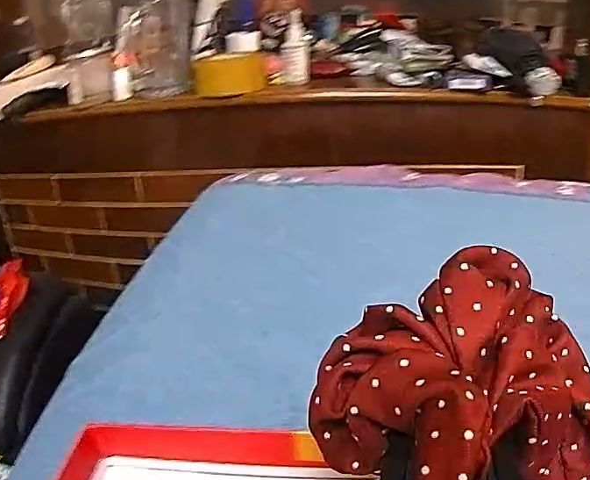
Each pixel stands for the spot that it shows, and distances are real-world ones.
**How far is pixel x=463, y=144 located from pixel x=35, y=444?**
approx 66.2 cm

**What distance separates pixel x=463, y=144 from the camera?**
Looks like 74.7 cm.

**is pixel x=580, y=284 behind pixel x=225, y=167 depth-wise**
nope

**From where this photo was taken, how far away is pixel x=25, y=315?**
Maybe 85.0 cm.

